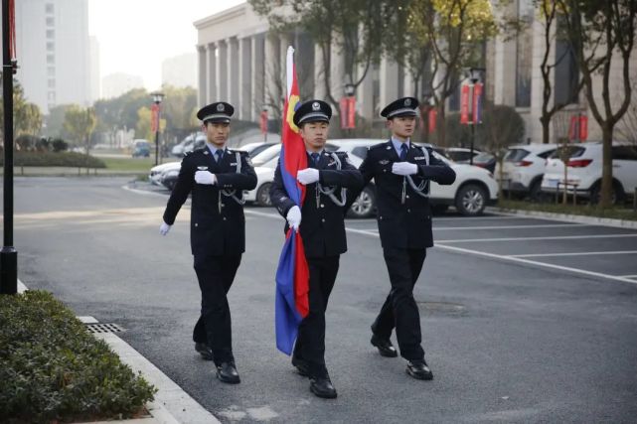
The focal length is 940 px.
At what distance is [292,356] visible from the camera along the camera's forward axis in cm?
684

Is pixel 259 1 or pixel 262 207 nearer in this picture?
pixel 262 207

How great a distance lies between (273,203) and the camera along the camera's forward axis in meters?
6.38

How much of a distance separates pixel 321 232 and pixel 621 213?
14.9m

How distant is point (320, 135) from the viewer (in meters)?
6.30

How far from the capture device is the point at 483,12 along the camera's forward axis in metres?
35.2

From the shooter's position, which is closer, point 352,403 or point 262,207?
point 352,403

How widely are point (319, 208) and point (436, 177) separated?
974mm

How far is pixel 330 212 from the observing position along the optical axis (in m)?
6.35

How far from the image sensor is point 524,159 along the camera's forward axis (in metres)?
24.6

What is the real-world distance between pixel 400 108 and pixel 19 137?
57.2 metres

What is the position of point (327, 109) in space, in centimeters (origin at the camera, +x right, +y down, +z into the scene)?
(6, -69, 634)

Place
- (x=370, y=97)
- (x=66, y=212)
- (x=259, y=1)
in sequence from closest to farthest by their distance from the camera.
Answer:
(x=66, y=212), (x=259, y=1), (x=370, y=97)

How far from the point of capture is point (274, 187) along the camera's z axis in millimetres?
6406

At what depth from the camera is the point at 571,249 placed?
14.7m

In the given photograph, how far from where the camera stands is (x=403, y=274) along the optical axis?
6734 mm

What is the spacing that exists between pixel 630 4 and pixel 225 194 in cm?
1730

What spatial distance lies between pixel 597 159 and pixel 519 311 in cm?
1423

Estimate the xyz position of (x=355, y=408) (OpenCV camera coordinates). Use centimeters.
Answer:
(23, 123, 583)

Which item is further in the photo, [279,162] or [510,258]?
[510,258]

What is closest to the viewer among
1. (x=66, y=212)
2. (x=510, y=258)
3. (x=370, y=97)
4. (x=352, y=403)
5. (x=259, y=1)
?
(x=352, y=403)

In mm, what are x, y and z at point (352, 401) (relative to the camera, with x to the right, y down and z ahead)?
(217, 1216, 5996)

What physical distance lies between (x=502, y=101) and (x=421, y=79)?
6.89m
